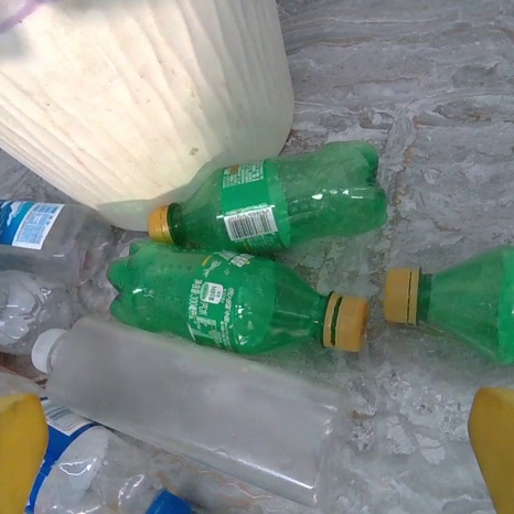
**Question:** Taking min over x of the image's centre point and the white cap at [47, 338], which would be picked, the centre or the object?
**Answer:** the object

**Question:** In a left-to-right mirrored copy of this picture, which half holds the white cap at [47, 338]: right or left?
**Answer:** right

